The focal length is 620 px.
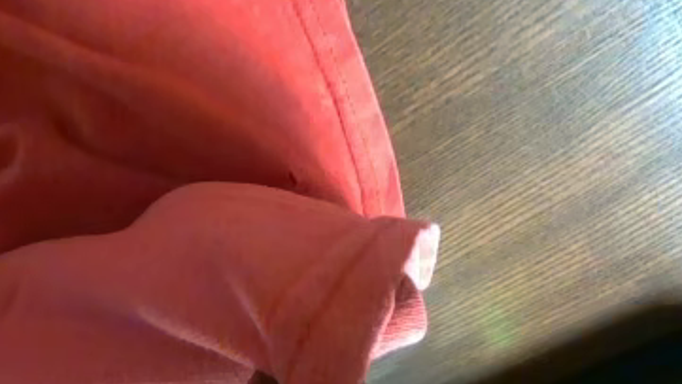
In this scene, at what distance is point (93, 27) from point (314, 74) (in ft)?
0.26

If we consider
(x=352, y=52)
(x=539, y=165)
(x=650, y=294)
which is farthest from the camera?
(x=650, y=294)

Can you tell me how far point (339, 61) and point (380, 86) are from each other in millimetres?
17

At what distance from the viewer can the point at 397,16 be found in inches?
7.74

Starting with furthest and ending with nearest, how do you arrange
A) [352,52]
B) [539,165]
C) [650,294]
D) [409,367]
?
[409,367], [650,294], [539,165], [352,52]

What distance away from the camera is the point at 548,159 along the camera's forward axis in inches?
8.67

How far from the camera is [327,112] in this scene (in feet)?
0.70

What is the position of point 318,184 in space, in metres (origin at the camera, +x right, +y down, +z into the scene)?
(-0.008, -0.003, 0.220)

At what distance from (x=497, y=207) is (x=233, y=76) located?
10.8cm

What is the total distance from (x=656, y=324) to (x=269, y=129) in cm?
17.5

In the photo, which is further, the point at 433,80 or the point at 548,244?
the point at 548,244

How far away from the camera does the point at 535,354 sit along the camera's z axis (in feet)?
0.89

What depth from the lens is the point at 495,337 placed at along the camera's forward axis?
268mm

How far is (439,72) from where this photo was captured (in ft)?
0.68

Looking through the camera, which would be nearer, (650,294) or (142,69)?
(142,69)

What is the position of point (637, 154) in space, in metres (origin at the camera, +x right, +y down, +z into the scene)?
(0.102, -0.013, 0.217)

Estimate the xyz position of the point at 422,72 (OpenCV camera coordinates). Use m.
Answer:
(0.027, -0.040, 0.207)

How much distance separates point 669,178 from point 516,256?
60 millimetres

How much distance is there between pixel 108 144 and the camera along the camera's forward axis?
226 millimetres

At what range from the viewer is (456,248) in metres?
0.24

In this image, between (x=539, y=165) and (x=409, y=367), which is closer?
(x=539, y=165)

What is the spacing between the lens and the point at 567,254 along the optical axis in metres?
0.24

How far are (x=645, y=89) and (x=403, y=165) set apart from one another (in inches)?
3.27
